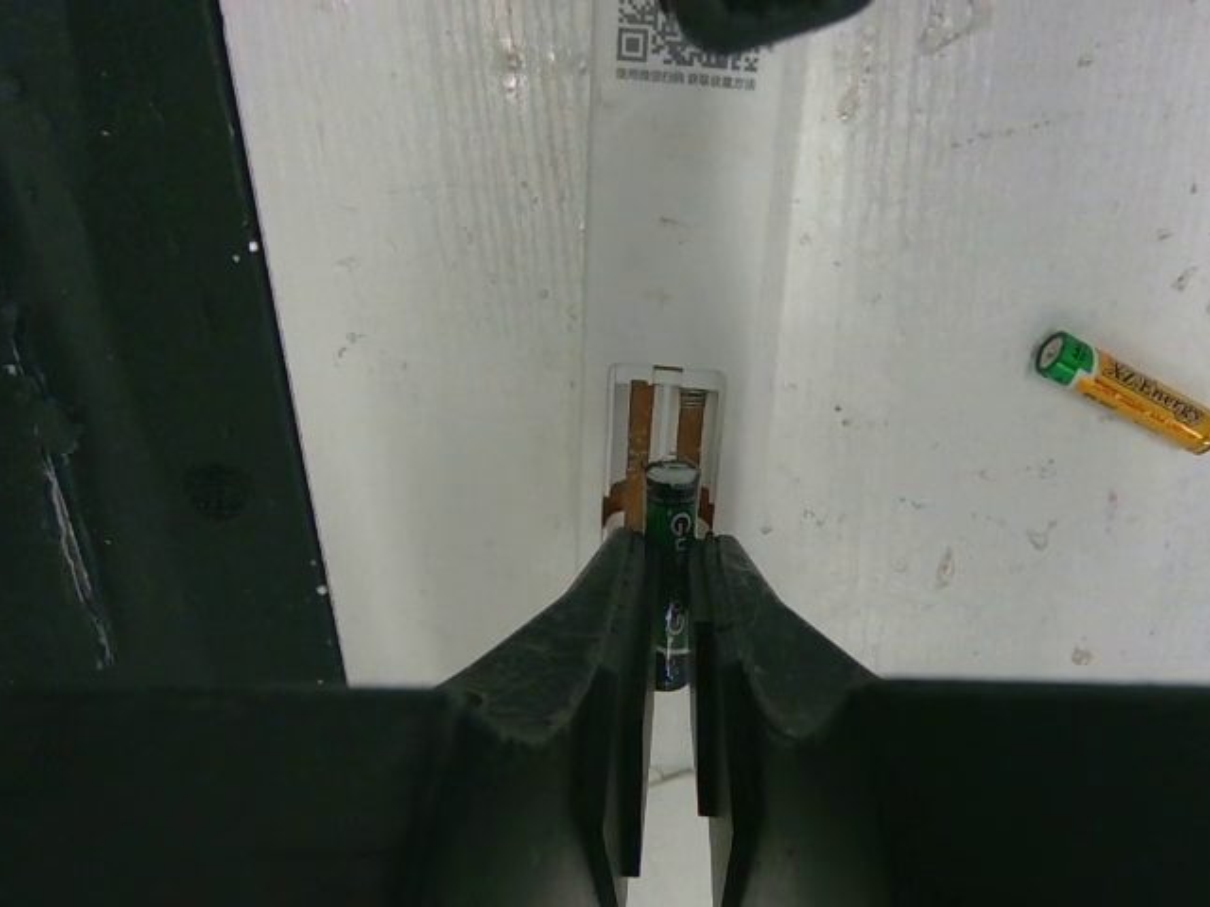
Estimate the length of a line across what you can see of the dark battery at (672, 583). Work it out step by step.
Actual size ≈ 4.2 cm
Opposite edges: (672, 460), (672, 690)
Size in pixels = 690 - 460 = 230 px
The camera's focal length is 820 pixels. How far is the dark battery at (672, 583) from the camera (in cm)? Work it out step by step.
Depth = focal length * actual size / size in pixels = 820 * 4.2 / 230 = 15.0 cm
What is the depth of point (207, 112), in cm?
17.2
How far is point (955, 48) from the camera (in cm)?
16.2
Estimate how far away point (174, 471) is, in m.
0.201
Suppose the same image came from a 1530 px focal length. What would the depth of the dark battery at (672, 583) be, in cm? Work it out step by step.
Depth = focal length * actual size / size in pixels = 1530 * 4.2 / 230 = 27.9 cm
